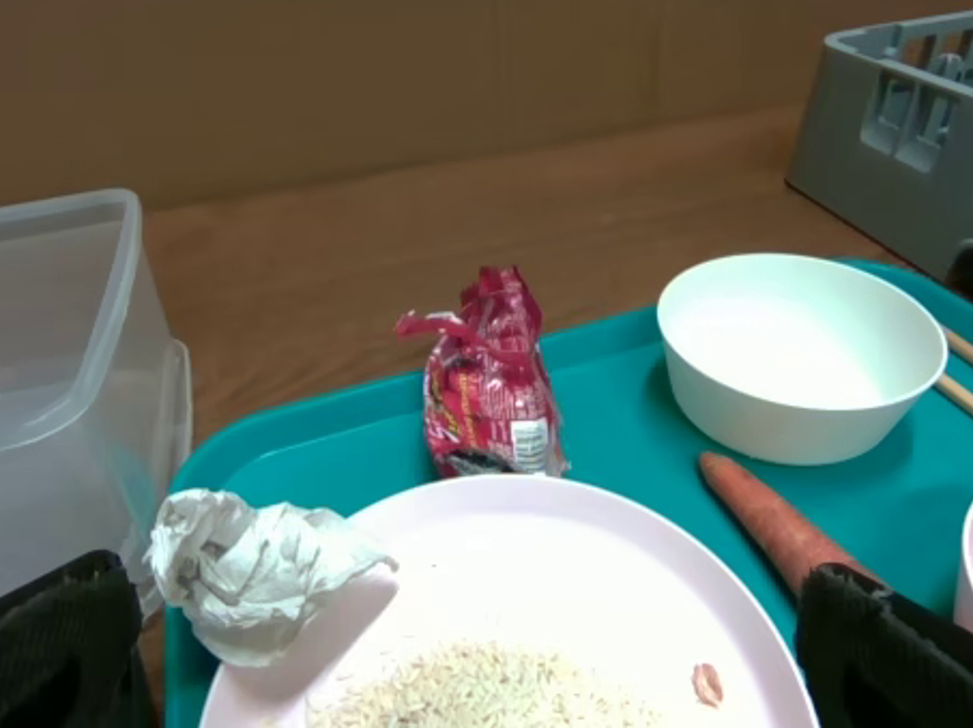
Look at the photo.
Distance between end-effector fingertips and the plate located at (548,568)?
17.7 centimeters
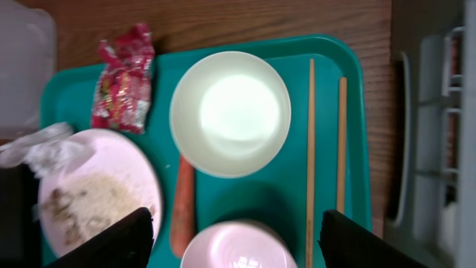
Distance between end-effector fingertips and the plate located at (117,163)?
26.0 centimeters
